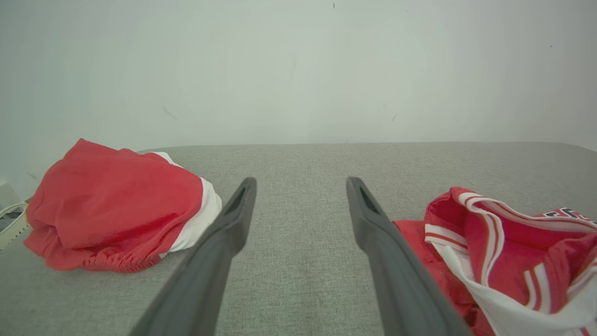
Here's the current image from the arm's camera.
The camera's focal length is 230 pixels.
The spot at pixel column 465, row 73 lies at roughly 0.529 metres from the camera.
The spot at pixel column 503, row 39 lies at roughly 0.496 metres from the camera.
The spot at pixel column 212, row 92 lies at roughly 0.522 metres from the camera.
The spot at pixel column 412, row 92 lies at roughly 0.546 metres from the camera.
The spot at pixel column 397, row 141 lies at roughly 0.607 metres from the camera.
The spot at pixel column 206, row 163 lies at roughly 0.353 metres from the camera.
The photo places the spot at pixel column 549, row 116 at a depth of 0.590 metres.
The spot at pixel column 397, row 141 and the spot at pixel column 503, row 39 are 0.324 metres apart.
